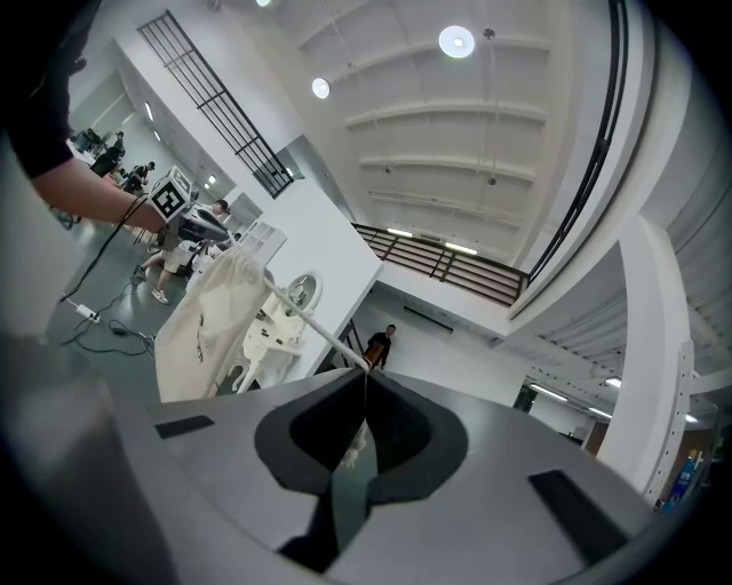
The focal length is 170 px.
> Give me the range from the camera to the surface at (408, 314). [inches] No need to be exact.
Looks like 167 in.
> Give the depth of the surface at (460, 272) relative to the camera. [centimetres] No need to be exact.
Its depth is about 313 cm.
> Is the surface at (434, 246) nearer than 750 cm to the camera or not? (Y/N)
Y
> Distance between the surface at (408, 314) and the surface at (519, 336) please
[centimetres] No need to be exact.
approx 250 cm
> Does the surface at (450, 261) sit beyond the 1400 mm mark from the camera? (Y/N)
Y
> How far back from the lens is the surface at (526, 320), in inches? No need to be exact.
Around 67 in.
